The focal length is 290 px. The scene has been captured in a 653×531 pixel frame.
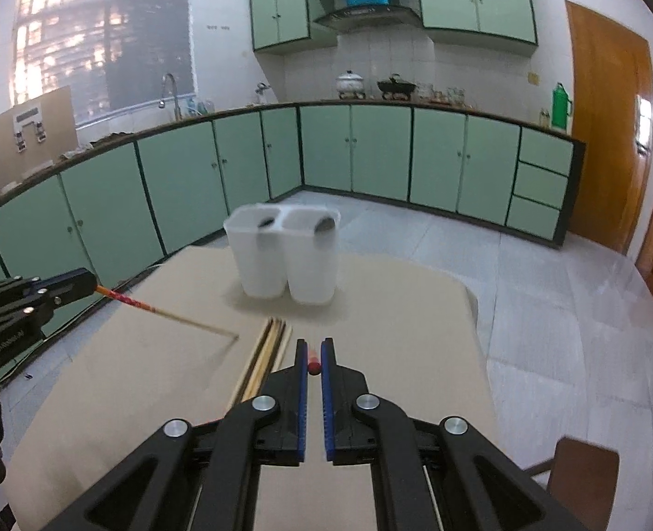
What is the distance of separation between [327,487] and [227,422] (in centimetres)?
20.8

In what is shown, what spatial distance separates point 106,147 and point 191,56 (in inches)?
49.20

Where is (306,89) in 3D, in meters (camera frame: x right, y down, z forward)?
(-0.182, -1.786, 2.490)

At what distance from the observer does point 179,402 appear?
0.886 ft

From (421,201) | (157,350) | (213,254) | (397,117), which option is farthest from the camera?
(421,201)

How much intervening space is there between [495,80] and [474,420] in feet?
7.921

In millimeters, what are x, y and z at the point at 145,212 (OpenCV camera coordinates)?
(-957, -293, 1280)

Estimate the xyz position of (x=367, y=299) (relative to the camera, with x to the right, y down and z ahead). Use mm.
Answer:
(61, 51, 419)

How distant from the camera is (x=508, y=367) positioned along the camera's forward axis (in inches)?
33.16

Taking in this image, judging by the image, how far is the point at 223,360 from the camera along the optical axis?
0.326 meters

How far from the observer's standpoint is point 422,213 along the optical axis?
6.501 ft

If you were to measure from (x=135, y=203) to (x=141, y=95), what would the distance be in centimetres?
93.4

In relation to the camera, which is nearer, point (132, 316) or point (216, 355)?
point (216, 355)

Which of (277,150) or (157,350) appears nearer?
(157,350)

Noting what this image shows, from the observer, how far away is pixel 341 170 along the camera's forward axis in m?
2.194

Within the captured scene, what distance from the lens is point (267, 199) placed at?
209.2cm

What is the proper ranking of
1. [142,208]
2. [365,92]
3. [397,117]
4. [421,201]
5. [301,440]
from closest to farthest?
[301,440] → [142,208] → [397,117] → [421,201] → [365,92]

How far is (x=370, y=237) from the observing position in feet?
5.513

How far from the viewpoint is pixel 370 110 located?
180.3cm

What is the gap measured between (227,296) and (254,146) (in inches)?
65.52

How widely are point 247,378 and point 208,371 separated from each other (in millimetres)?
54

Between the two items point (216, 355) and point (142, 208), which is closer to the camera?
point (216, 355)

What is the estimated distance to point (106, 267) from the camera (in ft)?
3.773
